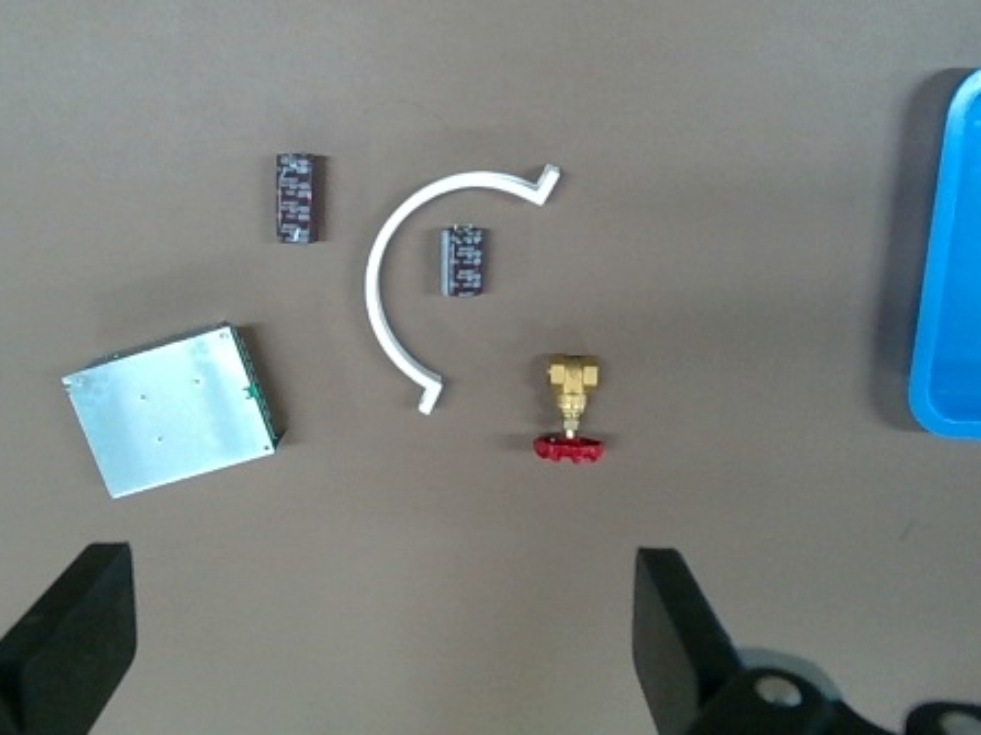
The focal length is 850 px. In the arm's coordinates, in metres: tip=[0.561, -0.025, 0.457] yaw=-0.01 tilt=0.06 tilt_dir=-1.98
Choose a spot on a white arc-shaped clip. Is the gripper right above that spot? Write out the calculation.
White arc-shaped clip: pixel (470, 181)
Spot straight below the gripper: (438, 269)
Error right in the picture ≈ 0.023 m
Error up in the picture ≈ 0.060 m
Picture right, in the arm's axes = (cos(yaw), sin(yaw)) = (cos(-0.01), sin(-0.01)) = (1.000, -0.010)
Picture up, in the arm's axes = (-sin(yaw), cos(yaw)) = (0.010, 1.000)
Move = error right · picture right + error up · picture up = 0.023 · (1.000, -0.010) + 0.060 · (0.010, 1.000) = (0.024, 0.060) m
Target = tip + move = (0.561, -0.025) + (0.024, 0.060) = (0.585, 0.035) m
Distance to move = √(0.024² + 0.060²) = 0.065 m
Lined up (within 0.02 m)? 0.065 ≥ 0.02, so no
